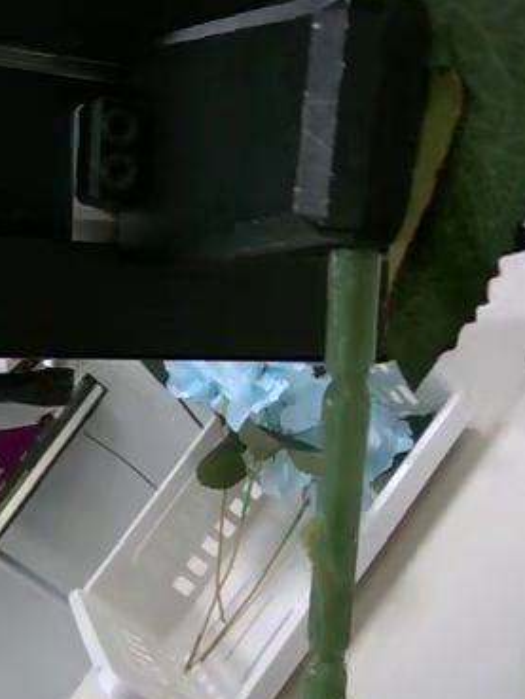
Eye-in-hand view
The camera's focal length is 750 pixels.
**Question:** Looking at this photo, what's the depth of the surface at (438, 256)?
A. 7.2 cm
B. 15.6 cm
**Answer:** A. 7.2 cm

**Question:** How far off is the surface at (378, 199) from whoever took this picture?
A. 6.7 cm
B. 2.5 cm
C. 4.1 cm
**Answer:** A. 6.7 cm

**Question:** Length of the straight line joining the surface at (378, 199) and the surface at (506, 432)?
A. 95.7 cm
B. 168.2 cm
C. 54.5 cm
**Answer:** C. 54.5 cm

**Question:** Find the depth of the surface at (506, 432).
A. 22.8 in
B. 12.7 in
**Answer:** A. 22.8 in

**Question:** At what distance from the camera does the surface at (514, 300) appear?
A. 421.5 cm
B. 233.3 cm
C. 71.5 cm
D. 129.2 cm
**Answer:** C. 71.5 cm

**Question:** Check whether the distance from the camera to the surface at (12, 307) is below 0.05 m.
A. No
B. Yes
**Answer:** A. No

